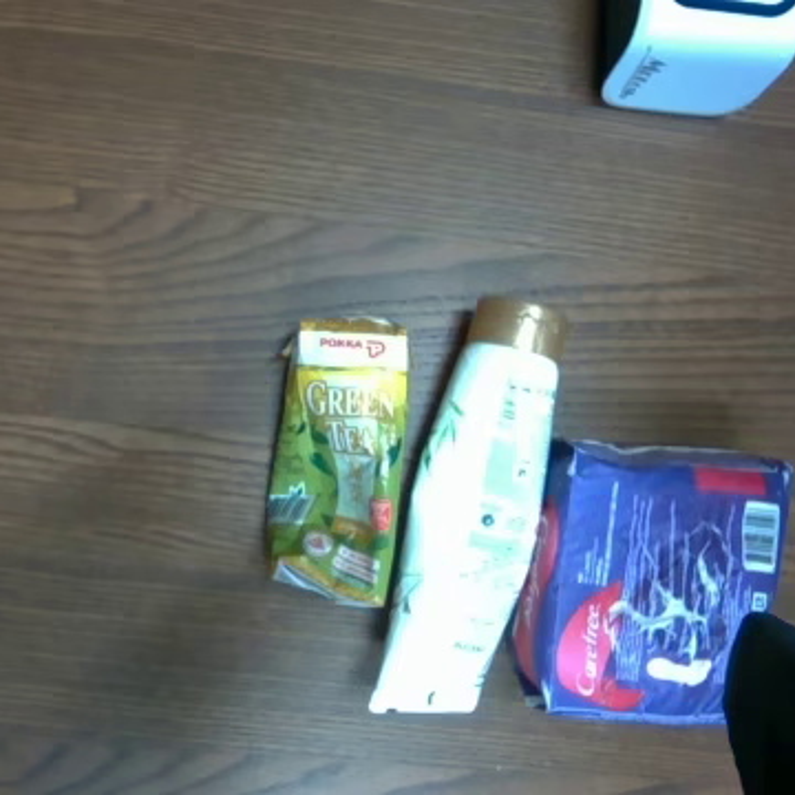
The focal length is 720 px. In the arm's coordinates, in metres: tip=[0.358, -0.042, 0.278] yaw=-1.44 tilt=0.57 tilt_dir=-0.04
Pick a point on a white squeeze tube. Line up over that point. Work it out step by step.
White squeeze tube: at (475, 500)
Going straight down, the gripper lands at: (278, 524)
Offset right in the image ≈ 0.095 m
Offset up in the image ≈ 0.013 m
Image right, in the arm's axes = (cos(yaw), sin(yaw)) = (cos(-1.44), sin(-1.44)) = (0.130, -0.991)
Image up, in the arm's axes = (-sin(yaw), cos(yaw)) = (0.991, 0.130)
Move = offset right × image right + offset up × image up = 0.095 × (0.130, -0.991) + 0.013 × (0.991, 0.130) = (0.025, -0.092) m
Target = tip + move = (0.358, -0.042) + (0.025, -0.092) = (0.383, -0.134) m
Distance to move = √(0.025² + (-0.092)²) = 0.095 m
Already lined up (within 0.02 m)? 0.095 ≥ 0.02, so no
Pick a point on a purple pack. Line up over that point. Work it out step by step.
Purple pack: at (656, 564)
Going straight down, the gripper lands at: (278, 524)
Offset right in the image ≈ 0.175 m
Offset up in the image ≈ -0.016 m
Image right, in the arm's axes = (cos(yaw), sin(yaw)) = (cos(-1.44), sin(-1.44)) = (0.130, -0.991)
Image up, in the arm's axes = (-sin(yaw), cos(yaw)) = (0.991, 0.130)
Move = offset right × image right + offset up × image up = 0.175 × (0.130, -0.991) + (-0.016) × (0.991, 0.130) = (0.007, -0.176) m
Target = tip + move = (0.358, -0.042) + (0.007, -0.176) = (0.365, -0.218) m
Distance to move = √(0.007² + (-0.176)²) = 0.176 m
Already lined up (within 0.02 m)? 0.176 ≥ 0.02, so no
